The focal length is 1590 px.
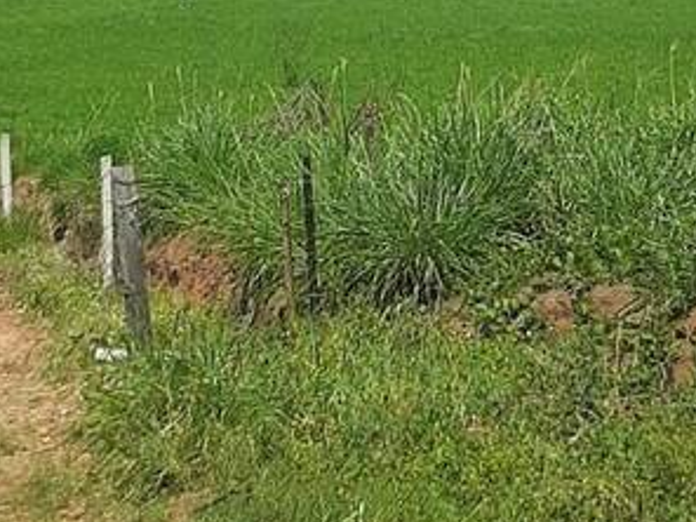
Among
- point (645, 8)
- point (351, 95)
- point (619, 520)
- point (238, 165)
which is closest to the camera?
point (619, 520)

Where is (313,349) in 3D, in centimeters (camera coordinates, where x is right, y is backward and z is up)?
(-21, -987, -54)

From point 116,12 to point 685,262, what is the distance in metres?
34.4

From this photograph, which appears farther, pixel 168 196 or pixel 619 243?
pixel 168 196

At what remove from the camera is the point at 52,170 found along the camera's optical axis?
17.3 m

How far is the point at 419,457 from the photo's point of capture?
8.05m

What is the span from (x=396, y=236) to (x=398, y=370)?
2.00 m

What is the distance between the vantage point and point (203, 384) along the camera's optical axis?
9.15m

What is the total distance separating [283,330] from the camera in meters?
11.0

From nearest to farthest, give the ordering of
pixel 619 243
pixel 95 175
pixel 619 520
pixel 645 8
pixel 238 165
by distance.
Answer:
pixel 619 520 < pixel 619 243 < pixel 238 165 < pixel 95 175 < pixel 645 8

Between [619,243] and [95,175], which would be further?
[95,175]

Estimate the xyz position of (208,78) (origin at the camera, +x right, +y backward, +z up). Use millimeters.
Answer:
(-2215, -24986, 2880)

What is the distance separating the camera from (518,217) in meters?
11.5

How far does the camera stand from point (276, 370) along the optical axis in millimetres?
9407

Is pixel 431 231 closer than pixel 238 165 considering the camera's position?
Yes

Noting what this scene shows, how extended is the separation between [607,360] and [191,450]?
2423 mm

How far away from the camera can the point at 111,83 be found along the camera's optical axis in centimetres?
2573

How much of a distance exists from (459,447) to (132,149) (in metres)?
8.24

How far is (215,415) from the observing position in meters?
9.00

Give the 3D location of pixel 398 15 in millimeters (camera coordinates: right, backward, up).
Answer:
(1229, -38302, 5963)

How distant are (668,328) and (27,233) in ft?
27.3

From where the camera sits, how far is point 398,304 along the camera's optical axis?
10.9m

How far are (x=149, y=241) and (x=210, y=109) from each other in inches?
59.0
